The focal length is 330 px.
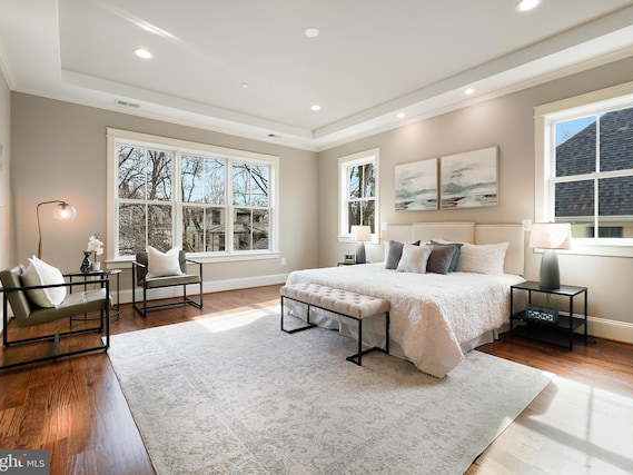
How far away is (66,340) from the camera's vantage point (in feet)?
10.8

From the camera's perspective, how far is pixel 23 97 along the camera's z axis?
163 inches

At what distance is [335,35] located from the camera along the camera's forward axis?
316cm

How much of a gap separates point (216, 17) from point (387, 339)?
3.20 m

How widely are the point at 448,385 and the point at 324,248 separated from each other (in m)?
4.71

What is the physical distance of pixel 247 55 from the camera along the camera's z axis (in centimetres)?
356

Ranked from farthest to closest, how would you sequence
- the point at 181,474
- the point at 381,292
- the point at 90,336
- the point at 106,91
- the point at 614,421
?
the point at 106,91 > the point at 90,336 > the point at 381,292 > the point at 614,421 > the point at 181,474

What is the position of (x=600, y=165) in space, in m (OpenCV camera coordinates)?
(2.95, -0.75, 3.29)

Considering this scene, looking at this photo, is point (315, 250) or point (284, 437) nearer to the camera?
point (284, 437)

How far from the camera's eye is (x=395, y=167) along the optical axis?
529 cm

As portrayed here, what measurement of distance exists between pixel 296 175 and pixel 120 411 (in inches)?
208

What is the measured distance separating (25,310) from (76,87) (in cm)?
288

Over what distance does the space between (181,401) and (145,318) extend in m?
2.31

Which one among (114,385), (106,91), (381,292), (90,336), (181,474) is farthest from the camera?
(106,91)

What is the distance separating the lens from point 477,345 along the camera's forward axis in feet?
10.1

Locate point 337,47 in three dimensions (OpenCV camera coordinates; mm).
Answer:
(226, -1963, 3373)

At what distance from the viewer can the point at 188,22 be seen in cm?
301

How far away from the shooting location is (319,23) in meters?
2.99

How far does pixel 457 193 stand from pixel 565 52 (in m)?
1.84

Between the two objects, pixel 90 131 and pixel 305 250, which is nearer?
pixel 90 131

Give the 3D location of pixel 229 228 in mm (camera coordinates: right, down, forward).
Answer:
(-1540, -160, 5930)

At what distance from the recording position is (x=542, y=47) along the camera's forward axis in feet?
10.4
